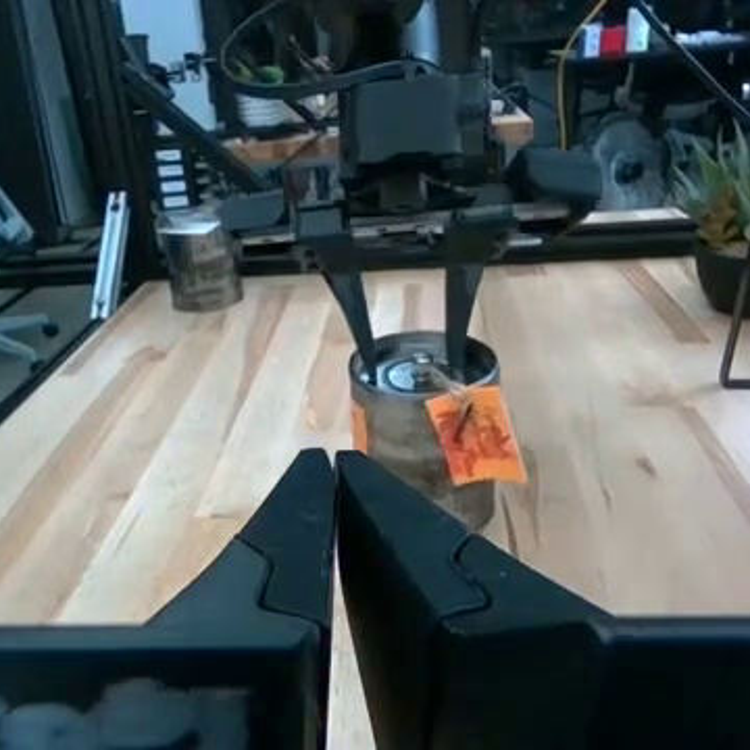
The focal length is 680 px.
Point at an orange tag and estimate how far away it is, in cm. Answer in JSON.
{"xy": [471, 423], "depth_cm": 31.4}
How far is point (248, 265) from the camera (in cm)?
77.7
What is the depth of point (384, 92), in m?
0.288
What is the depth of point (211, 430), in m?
0.483
